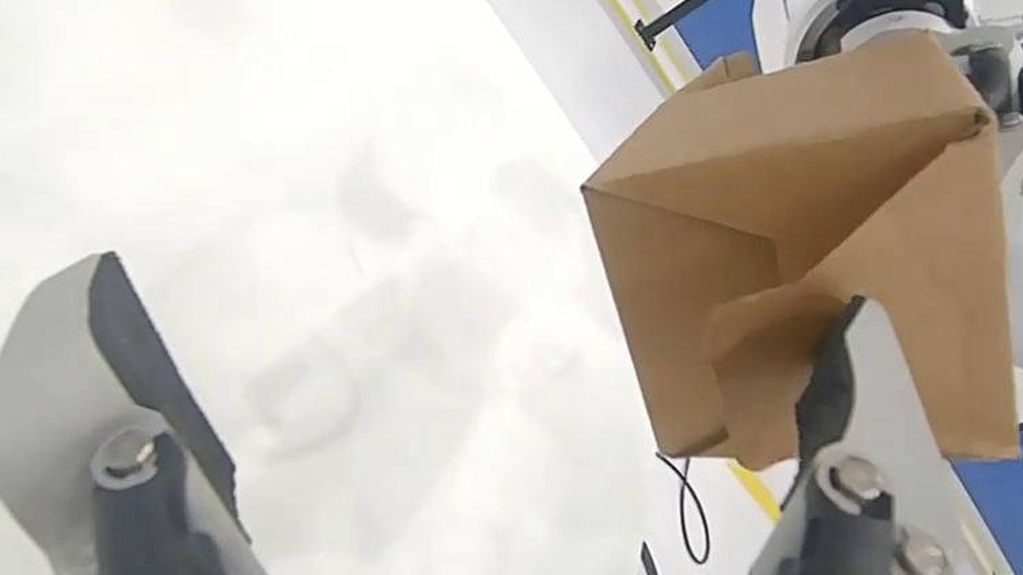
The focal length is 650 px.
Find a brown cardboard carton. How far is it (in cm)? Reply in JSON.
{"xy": [759, 201], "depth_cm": 14.0}
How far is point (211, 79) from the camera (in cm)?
33.0
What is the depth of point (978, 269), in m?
0.122
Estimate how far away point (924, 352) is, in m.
0.132
